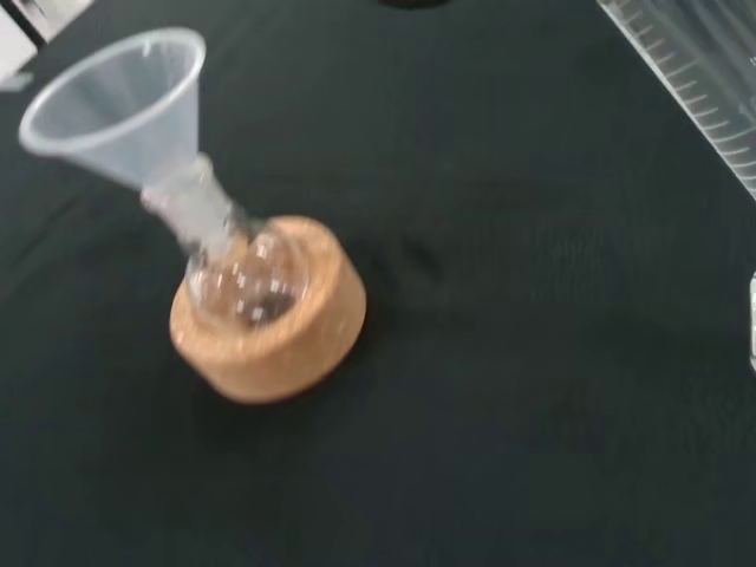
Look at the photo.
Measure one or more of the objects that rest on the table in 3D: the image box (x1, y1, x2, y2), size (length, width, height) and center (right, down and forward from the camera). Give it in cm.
1. cork ring stand: [170, 217, 366, 403], [7.7, 6.0, 3.1], [-4.3, 1.5, 30.5] cm

